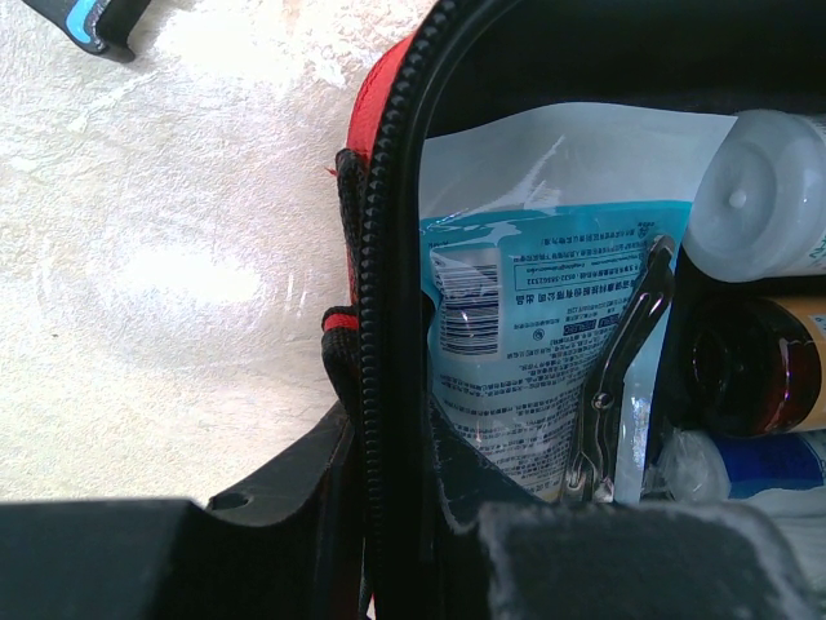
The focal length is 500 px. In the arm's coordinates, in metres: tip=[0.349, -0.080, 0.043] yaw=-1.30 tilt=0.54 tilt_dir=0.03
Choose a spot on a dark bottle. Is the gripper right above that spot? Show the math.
Dark bottle: at (755, 351)
Spot straight below the gripper: (393, 397)
Error right in the image ≈ 0.110 m
Error up in the image ≈ 0.013 m
Image right, in the arm's axes = (cos(yaw), sin(yaw)) = (cos(-1.30), sin(-1.30)) = (0.267, -0.964)
Image up, in the arm's axes = (-sin(yaw), cos(yaw)) = (0.964, 0.267)
Move = error right · image right + error up · image up = 0.110 · (0.267, -0.964) + 0.013 · (0.964, 0.267) = (0.042, -0.103) m
Goal = tip + move = (0.349, -0.080) + (0.042, -0.103) = (0.391, -0.183) m
Distance to move = √(0.042² + (-0.103)²) = 0.111 m
Lined up (within 0.02 m)? 0.111 ≥ 0.02, so no
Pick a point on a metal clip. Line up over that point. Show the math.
Metal clip: at (591, 464)
Spot straight below the gripper: (393, 397)
Error right in the image ≈ 0.067 m
Error up in the image ≈ -0.029 m
Image right, in the arm's axes = (cos(yaw), sin(yaw)) = (cos(-1.30), sin(-1.30)) = (0.267, -0.964)
Image up, in the arm's axes = (-sin(yaw), cos(yaw)) = (0.964, 0.267)
Move = error right · image right + error up · image up = 0.067 · (0.267, -0.964) + (-0.029) · (0.964, 0.267) = (-0.010, -0.072) m
Goal = tip + move = (0.349, -0.080) + (-0.010, -0.072) = (0.339, -0.152) m
Distance to move = √((-0.010)² + (-0.072)²) = 0.073 m
Lined up before moving (within 0.02 m)? 0.073 ≥ 0.02, so no
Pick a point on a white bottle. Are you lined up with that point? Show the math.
White bottle: at (758, 213)
Spot straight below the gripper: (393, 397)
Error right in the image ≈ 0.105 m
Error up in the image ≈ 0.054 m
Image right, in the arm's axes = (cos(yaw), sin(yaw)) = (cos(-1.30), sin(-1.30)) = (0.267, -0.964)
Image up, in the arm's axes = (-sin(yaw), cos(yaw)) = (0.964, 0.267)
Move = error right · image right + error up · image up = 0.105 · (0.267, -0.964) + 0.054 · (0.964, 0.267) = (0.080, -0.087) m
Goal = tip + move = (0.349, -0.080) + (0.080, -0.087) = (0.429, -0.167) m
Distance to move = √(0.080² + (-0.087)²) = 0.118 m
Lined up (within 0.02 m)? 0.118 ≥ 0.02, so no
